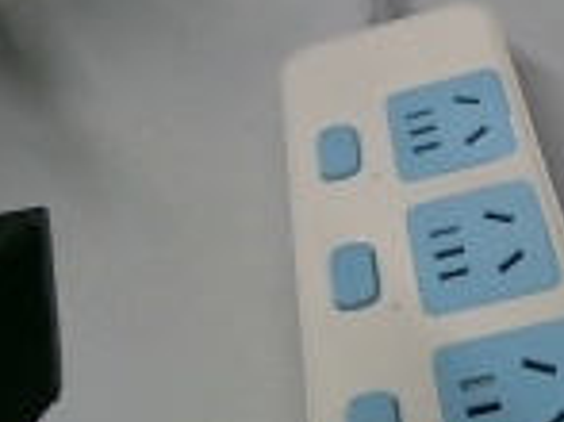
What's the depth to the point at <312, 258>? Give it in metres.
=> 0.224 metres
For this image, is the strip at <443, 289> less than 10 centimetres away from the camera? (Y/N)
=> N
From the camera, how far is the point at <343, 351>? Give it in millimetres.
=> 205 millimetres
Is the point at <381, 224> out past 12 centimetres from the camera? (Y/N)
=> Y
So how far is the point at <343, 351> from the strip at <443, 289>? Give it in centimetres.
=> 2.9 centimetres
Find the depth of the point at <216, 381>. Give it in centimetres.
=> 24.7 centimetres
